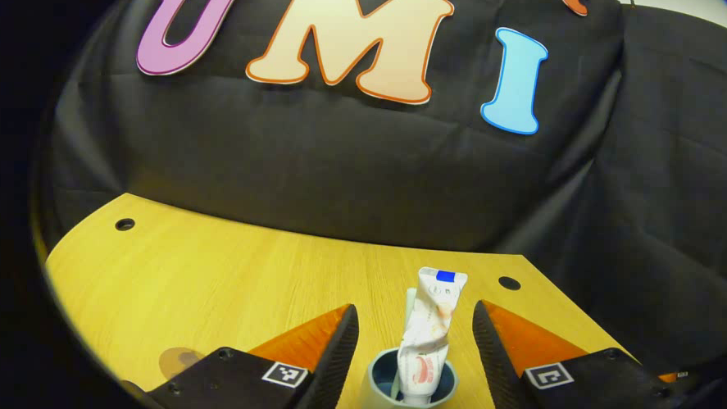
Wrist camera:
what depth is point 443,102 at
45.2 cm

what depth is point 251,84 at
39.6 cm

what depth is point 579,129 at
48.3 cm

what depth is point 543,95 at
44.7 cm

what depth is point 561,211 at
55.5 cm

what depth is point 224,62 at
36.4 cm

